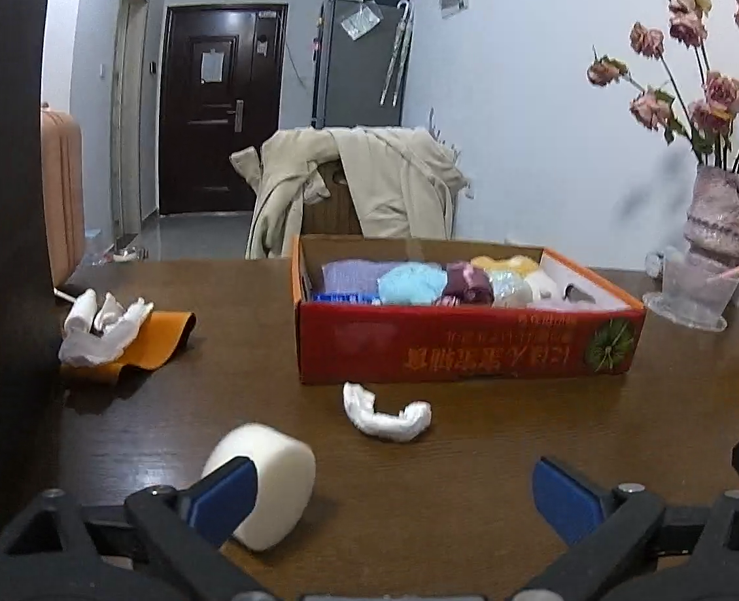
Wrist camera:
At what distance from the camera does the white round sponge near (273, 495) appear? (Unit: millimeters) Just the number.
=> 218
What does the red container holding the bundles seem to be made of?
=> Printed cardboard
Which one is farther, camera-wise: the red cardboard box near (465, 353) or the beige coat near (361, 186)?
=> beige coat
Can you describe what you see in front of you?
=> I'm looking across a dark brown table with a red box of colourful soft bundles, a crumpled white item, a rounded white object near my gripper and some white items on an orange cloth. A vase of dried-looking pink flowers stands on the right. Behind the table are a chair draped with a pale garment and a dark door.
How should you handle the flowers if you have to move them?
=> Hold the vase steady and move it slowly without touching the blooms, as they look dry and fragile.
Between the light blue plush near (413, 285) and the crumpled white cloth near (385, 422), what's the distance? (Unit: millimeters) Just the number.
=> 178
